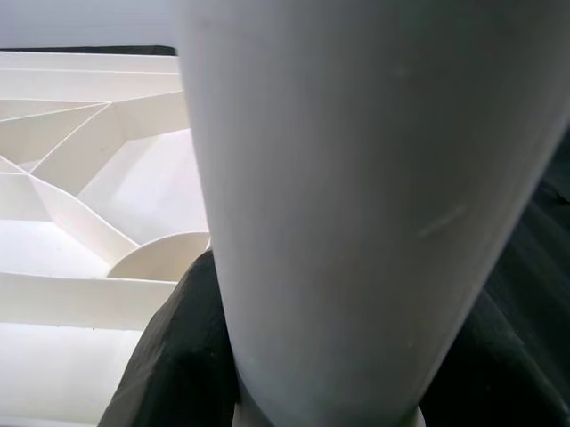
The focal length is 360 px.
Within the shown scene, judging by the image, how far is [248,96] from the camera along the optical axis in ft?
0.155

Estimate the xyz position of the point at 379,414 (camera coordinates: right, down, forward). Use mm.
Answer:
(16, 34, 59)

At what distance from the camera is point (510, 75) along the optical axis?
0.137 ft

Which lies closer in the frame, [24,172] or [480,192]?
[480,192]

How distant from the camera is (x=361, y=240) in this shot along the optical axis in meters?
0.052

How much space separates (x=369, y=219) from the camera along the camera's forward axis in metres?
0.051

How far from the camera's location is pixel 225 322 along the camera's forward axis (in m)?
0.061

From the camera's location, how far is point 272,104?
4.6 cm

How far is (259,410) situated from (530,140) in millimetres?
59

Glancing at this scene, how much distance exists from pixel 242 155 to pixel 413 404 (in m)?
0.051

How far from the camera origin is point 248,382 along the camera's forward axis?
0.199 feet

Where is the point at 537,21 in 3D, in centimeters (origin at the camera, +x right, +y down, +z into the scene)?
(2.7, -2.0, 3.9)

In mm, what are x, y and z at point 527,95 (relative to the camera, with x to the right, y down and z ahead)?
(30, -14, 44)

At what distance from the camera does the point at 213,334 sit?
0.058 metres

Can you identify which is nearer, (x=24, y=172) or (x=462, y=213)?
(x=462, y=213)

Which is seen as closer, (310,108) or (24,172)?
(310,108)

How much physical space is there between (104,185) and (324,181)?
0.882 ft

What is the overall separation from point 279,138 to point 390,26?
0.73 inches

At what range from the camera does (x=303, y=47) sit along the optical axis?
4.2cm
